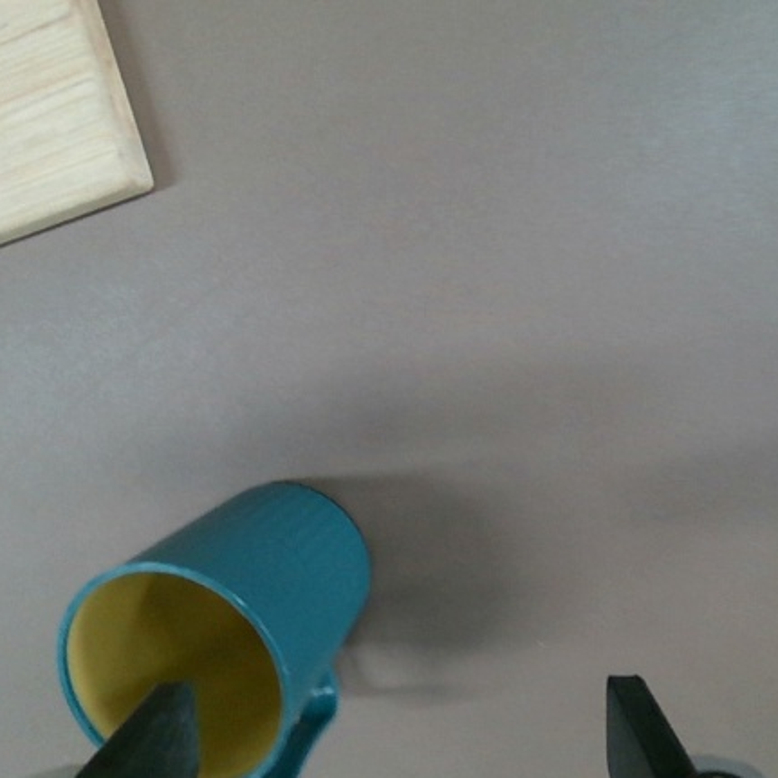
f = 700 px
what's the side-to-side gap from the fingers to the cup 1.9 inches left
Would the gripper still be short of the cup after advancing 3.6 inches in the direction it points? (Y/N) N
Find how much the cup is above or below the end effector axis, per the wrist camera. 0.3 inches up
